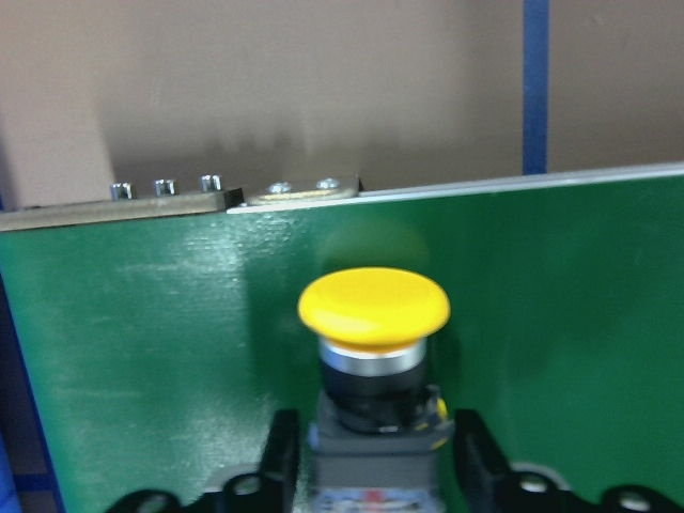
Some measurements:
How far into the scene is the yellow button at column 374, row 305, counting from the camera? 0.129 m
Could you work out the distance between the point at column 433, row 402 and the yellow button at column 374, row 305? 0.035 m
which is nearer, the point at column 546, row 285 or the point at column 610, row 118 the point at column 546, row 285
Tell me if the point at column 477, row 286 is nearer to the camera than 0.3 m. Reply YES or NO. YES
Which sits in front relative to the camera, the point at column 429, row 82 or the point at column 636, row 327? the point at column 636, row 327
Tell me the distance from the viewpoint to the point at column 433, row 402. 0.141 m
